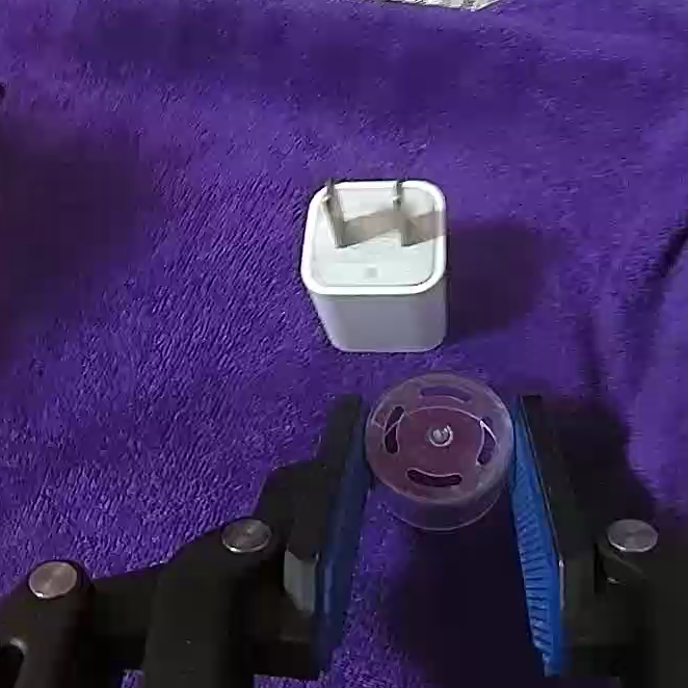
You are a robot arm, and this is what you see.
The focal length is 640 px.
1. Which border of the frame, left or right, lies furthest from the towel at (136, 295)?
Right
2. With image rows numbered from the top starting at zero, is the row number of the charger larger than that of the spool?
No
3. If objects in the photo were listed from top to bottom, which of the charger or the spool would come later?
The spool
